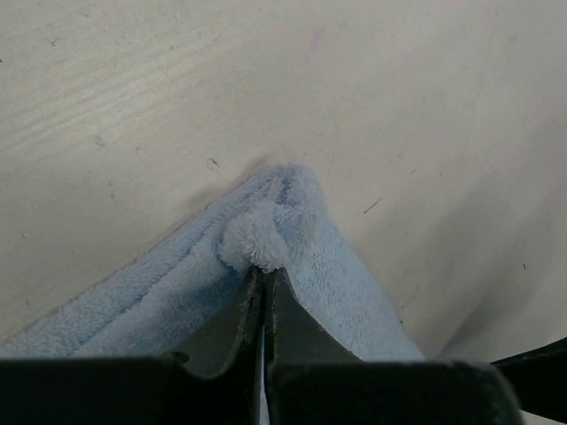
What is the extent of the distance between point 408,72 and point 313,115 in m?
0.063

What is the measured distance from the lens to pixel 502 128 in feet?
0.794

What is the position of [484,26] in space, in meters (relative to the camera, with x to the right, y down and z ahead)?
(0.117, -0.108, 0.227)

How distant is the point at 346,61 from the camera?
183mm

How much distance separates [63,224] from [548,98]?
0.295 m

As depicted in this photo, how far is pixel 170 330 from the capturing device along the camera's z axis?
15.2 centimetres

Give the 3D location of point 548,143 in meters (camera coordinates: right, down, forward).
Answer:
(0.181, -0.047, 0.267)

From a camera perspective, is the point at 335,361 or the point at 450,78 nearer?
the point at 335,361

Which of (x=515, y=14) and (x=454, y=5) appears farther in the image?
(x=515, y=14)

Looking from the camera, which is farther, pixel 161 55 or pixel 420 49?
pixel 420 49

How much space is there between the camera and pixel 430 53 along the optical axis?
0.683 ft

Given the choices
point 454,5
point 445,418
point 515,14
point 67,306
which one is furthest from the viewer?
point 515,14

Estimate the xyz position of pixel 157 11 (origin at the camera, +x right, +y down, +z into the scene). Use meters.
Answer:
(-0.045, -0.072, 0.143)

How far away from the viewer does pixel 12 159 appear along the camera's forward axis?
0.415 ft

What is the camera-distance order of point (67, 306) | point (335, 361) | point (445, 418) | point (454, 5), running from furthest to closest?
point (454, 5) > point (67, 306) > point (335, 361) > point (445, 418)

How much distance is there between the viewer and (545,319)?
283mm

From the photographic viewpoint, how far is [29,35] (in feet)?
0.413

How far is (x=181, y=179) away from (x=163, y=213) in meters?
0.014

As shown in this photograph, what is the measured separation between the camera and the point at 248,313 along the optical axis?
0.100 metres

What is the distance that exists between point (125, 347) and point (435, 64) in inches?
7.85

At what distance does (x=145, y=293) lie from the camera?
14.7 centimetres

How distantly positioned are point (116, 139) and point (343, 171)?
3.90 inches

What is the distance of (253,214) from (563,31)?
0.264 meters
